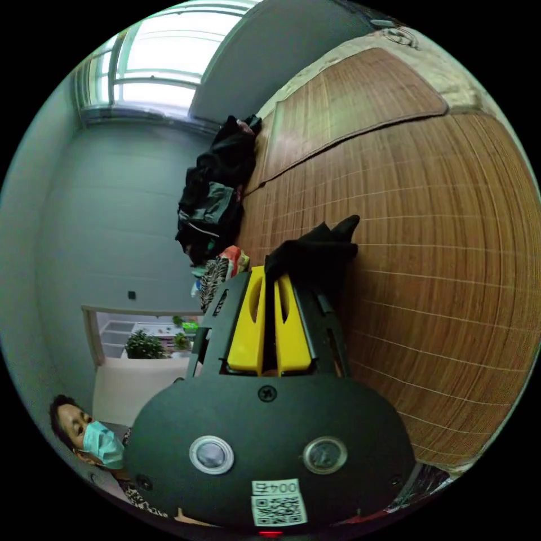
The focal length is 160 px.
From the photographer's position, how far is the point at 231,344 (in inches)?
2.62

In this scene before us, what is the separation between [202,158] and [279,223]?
2.630 feet

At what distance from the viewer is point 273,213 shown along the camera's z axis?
0.60 m

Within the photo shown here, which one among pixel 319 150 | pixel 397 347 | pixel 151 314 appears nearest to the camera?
pixel 397 347

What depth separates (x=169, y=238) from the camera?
182.0cm

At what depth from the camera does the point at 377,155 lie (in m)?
0.26

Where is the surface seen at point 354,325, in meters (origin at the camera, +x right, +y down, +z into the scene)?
(0.178, 0.109, 0.304)

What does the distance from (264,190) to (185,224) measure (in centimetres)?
69.0

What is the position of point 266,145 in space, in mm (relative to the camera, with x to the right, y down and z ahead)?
(-31, -705, 692)

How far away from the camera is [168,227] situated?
70.38 inches

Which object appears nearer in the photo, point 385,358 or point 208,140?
point 385,358

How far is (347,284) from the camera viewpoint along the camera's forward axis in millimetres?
330

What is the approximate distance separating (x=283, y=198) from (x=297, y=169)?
0.12 meters

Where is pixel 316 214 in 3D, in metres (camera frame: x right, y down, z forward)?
(0.128, -0.172, 0.417)

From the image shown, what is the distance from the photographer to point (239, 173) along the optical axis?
0.79m

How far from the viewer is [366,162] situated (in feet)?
0.94

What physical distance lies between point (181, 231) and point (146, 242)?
3.688ft

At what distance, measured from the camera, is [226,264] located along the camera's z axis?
691mm

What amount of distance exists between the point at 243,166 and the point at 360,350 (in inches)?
39.44

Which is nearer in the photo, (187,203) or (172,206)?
(187,203)

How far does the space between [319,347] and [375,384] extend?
1.040ft

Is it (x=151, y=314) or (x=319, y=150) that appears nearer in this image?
(x=319, y=150)

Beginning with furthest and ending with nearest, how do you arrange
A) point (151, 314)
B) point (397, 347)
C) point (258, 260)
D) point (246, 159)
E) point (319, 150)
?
point (151, 314) → point (246, 159) → point (258, 260) → point (319, 150) → point (397, 347)
